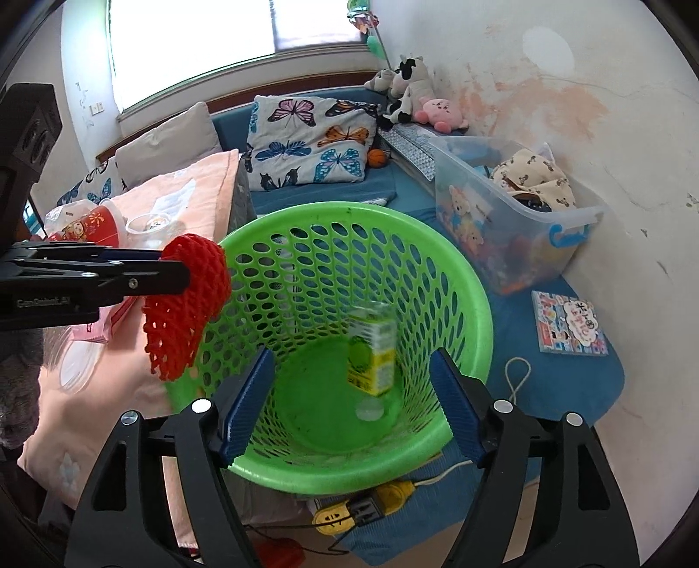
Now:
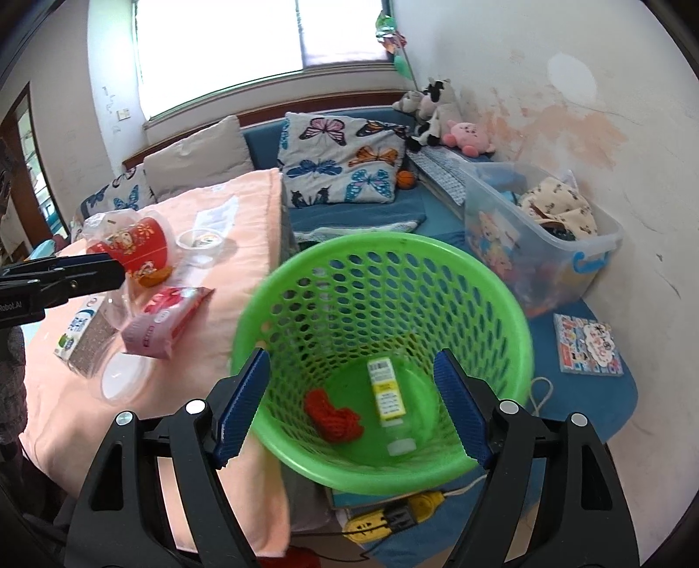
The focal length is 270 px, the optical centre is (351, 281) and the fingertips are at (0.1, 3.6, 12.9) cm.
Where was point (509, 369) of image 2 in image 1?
[465, 349]
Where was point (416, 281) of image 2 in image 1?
[366, 253]
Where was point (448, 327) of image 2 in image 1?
[404, 303]
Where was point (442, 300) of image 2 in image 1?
[396, 274]
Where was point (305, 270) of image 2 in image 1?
[245, 246]
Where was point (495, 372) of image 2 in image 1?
[453, 352]
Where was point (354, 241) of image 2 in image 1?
[295, 213]
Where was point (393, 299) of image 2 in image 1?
[345, 274]
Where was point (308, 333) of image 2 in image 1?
[255, 313]
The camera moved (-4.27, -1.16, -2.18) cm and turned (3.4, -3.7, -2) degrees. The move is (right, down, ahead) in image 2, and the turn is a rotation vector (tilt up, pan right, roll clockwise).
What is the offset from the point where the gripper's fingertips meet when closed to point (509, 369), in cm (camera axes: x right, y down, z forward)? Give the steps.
Match in image 1: (465, 349)
Lens distortion: too large to triangulate
Depth by eye ≈ 19.8 cm
Right of the camera ≈ 13.8 cm
Down from the camera ≈ 7.7 cm
Offset = (right, down, depth) − fingertips = (13.8, 7.7, 19.8) − (0.1, 3.6, 12.9) = (13.7, 4.1, 6.9) cm
Would closing now pinch that exact spot? no
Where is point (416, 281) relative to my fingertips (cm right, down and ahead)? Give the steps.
Match in image 1: (366, 253)
Lens distortion: small
Without the rotation = (366, 253) rotated by (-3.4, 3.7, 2) degrees = (384, 270)
Shift in x = 384 − 416 = -32 px
Pixels from centre = 384 − 351 = 33 px
Depth = (focal length × move right − pixels from centre × move ahead) ÷ shift = (270 × (-4.27) − 33 × (-2.18)) ÷ (-32) = (-1152.9 − (-71.94)) ÷ (-32) = -1080.96 ÷ (-32) = 33.8 cm
Right of the camera ≈ 8.3 cm
Down from the camera ≈ -0.1 cm
Offset = (right, down, depth) − fingertips = (8.3, -0.1, 33.8) − (0.1, 3.6, 12.9) = (8.2, -3.7, 20.9) cm
Would closing now pinch that exact spot? no
